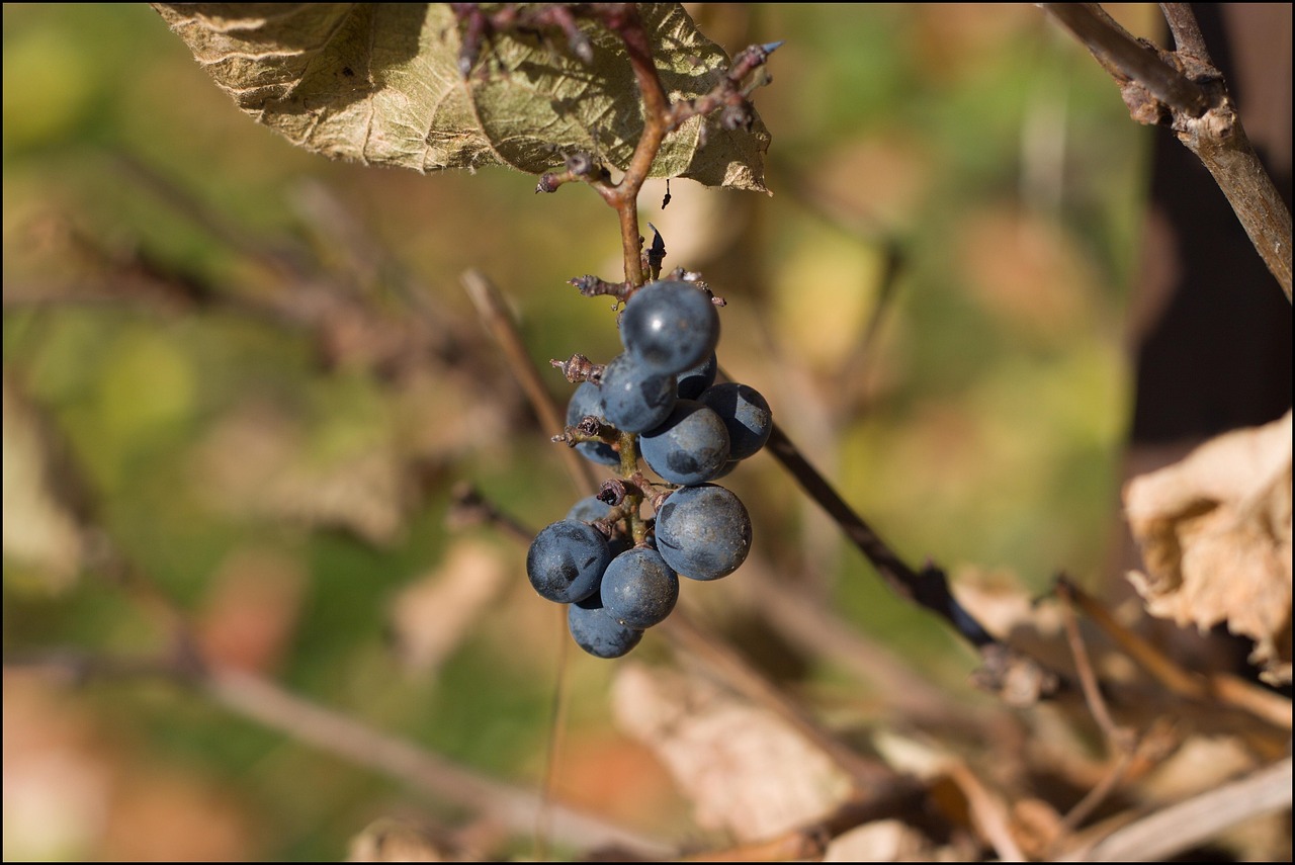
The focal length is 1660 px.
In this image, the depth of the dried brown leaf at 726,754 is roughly thirty-four centimetres.
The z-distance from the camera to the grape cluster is twenty-one centimetres.
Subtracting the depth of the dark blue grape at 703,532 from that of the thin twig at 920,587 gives six centimetres.
